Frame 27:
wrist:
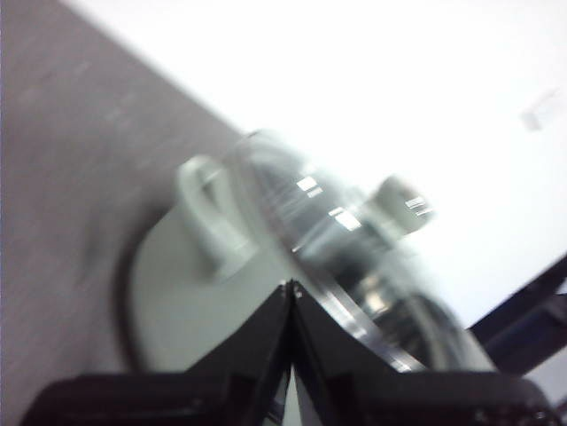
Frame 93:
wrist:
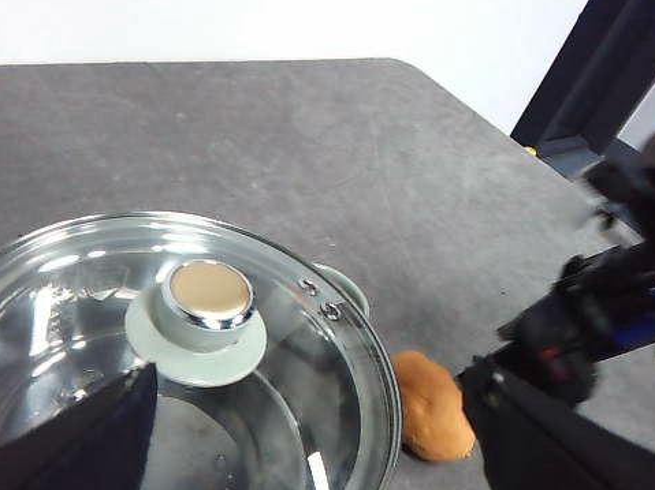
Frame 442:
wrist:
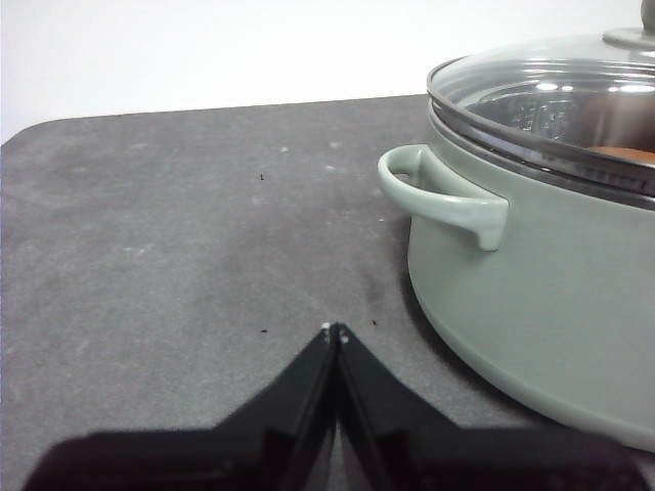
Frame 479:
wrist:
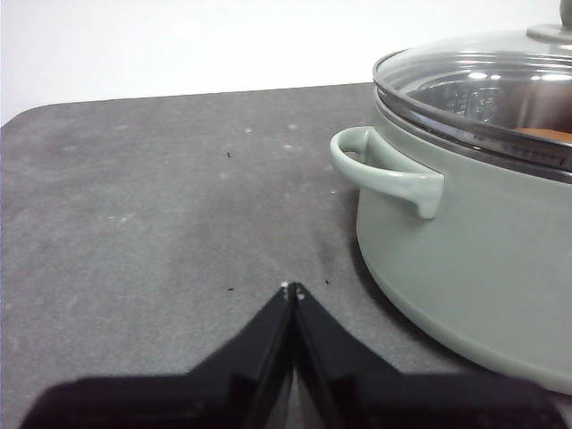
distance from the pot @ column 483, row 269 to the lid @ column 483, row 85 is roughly 19.5 centimetres
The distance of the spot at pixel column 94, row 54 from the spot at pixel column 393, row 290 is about 65.2 centimetres.
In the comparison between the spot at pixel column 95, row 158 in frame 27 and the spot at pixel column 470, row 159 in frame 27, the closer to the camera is the spot at pixel column 95, row 158 in frame 27.
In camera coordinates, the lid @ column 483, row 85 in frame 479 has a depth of 32.6 centimetres.
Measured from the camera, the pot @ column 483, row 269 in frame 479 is 19.3 centimetres away.
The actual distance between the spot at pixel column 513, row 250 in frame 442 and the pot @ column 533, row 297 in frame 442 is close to 2.1 centimetres.
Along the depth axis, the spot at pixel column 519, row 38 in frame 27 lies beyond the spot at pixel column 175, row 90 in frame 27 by 17.7 centimetres.
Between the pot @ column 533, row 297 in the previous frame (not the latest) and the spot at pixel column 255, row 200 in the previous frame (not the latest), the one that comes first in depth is the pot @ column 533, row 297 in the previous frame (not the latest).
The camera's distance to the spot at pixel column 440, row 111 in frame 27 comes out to 94.0 centimetres.
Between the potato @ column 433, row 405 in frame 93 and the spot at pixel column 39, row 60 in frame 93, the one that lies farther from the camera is the spot at pixel column 39, row 60 in frame 93.
